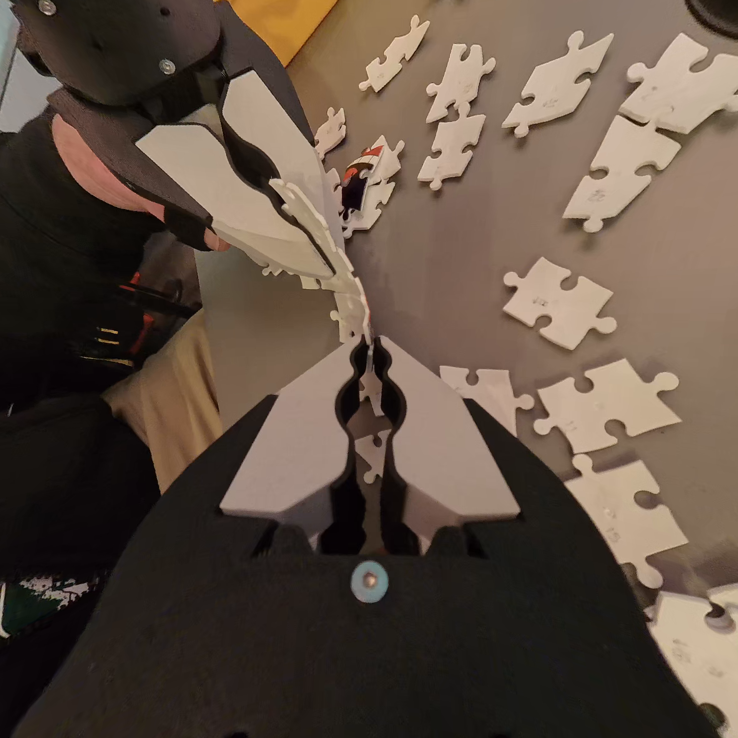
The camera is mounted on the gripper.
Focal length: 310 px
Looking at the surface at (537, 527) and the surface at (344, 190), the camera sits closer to the surface at (537, 527).
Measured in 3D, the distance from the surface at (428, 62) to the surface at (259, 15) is 154 mm.
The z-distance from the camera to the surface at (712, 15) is 104 mm.
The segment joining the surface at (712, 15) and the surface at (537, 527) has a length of 176 mm.
